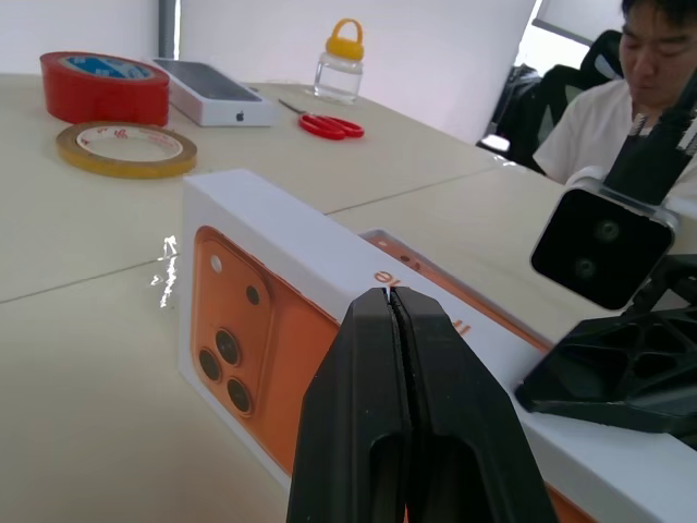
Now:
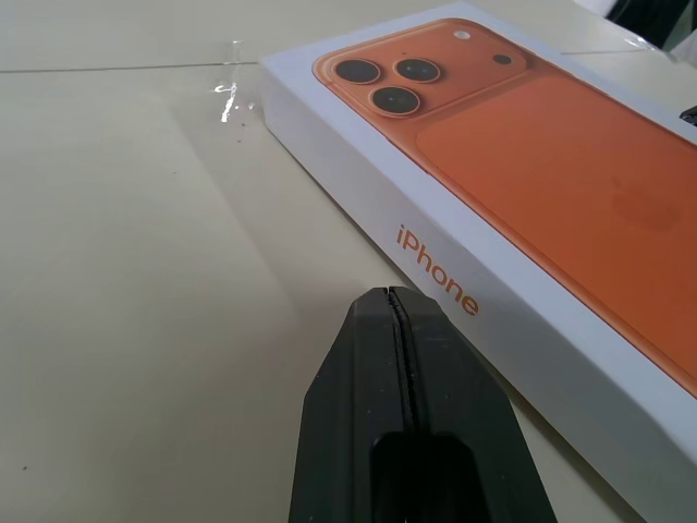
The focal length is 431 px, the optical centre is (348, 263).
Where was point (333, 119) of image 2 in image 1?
hidden
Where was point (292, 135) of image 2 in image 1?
hidden
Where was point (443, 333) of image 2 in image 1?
on the gripper
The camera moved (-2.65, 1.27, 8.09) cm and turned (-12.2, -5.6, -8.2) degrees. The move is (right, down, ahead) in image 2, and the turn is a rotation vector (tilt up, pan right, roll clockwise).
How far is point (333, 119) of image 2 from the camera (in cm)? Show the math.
Match in image 1: hidden, so can't triangulate
Estimated depth ≈ 11.4 cm
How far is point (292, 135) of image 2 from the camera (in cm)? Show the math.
Match in image 1: hidden, so can't triangulate
Estimated depth ≈ 13.0 cm
